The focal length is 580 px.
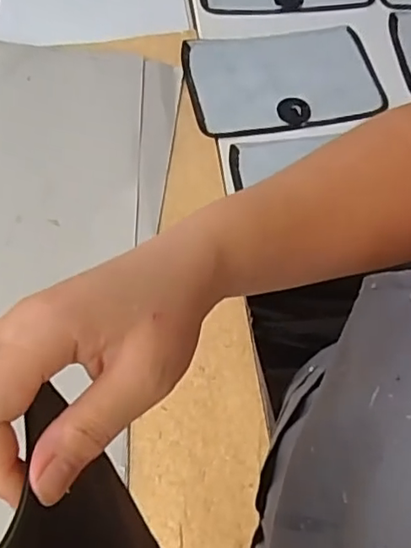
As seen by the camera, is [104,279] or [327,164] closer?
[104,279]

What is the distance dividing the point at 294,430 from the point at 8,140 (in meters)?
0.424

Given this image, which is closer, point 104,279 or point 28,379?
point 28,379

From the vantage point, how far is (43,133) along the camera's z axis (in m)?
0.628

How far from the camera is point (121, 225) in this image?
0.602 meters

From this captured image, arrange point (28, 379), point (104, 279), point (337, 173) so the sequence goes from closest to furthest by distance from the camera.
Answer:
point (28, 379), point (104, 279), point (337, 173)

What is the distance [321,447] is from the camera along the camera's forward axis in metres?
0.259

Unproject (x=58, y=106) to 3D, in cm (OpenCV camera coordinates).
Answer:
(-16.5, -18.7, 64.3)

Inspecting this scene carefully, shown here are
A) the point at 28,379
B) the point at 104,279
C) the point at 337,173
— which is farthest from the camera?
the point at 337,173

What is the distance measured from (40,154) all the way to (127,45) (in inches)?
7.25

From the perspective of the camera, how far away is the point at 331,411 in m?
0.253

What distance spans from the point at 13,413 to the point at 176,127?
0.507m

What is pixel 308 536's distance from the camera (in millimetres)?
272

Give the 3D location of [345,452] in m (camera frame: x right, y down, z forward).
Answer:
(0.056, 0.072, 0.239)

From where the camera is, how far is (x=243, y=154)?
0.639m

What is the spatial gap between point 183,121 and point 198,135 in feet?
0.094

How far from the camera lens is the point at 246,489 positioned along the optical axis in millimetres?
500

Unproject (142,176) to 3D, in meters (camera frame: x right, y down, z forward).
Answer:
(-0.069, -0.105, 0.622)

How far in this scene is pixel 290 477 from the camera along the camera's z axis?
288 mm

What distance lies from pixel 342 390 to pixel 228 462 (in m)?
0.284

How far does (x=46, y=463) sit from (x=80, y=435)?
0.014 m

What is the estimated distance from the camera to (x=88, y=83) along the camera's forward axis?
0.659m
